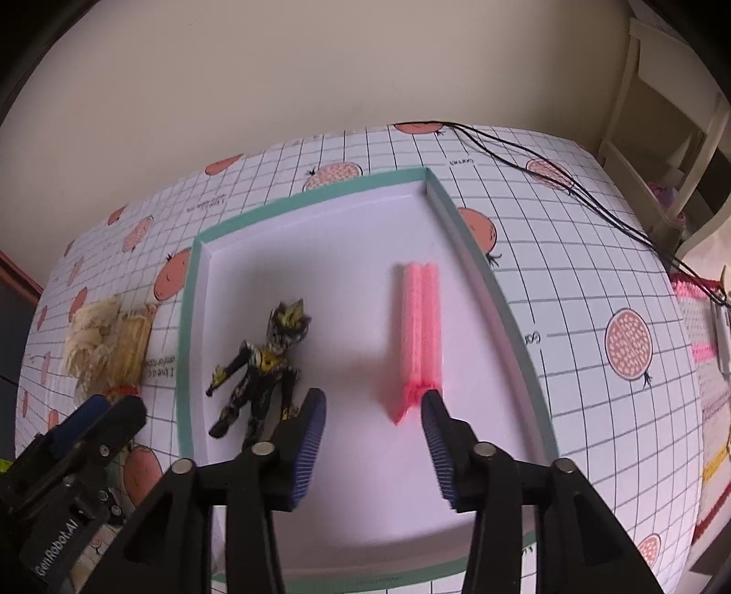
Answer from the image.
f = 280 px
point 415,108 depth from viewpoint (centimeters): 33.3
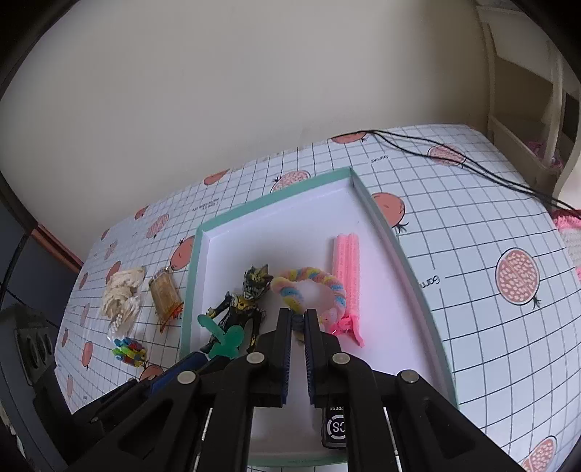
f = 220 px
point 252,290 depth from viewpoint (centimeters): 20.8
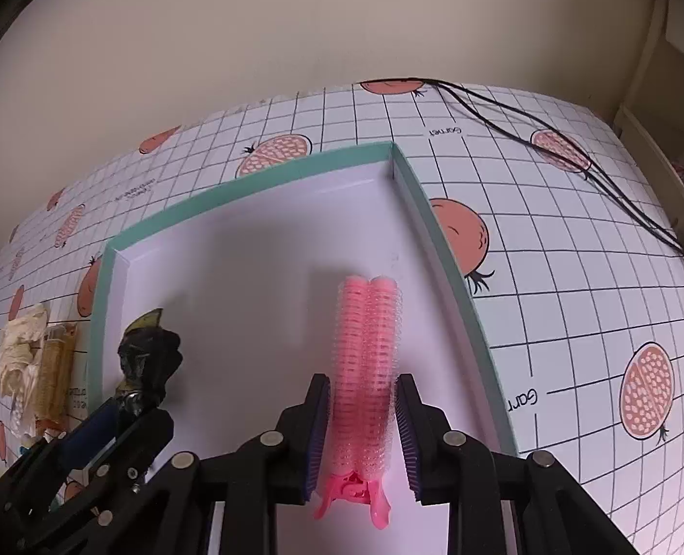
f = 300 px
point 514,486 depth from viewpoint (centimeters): 5.4
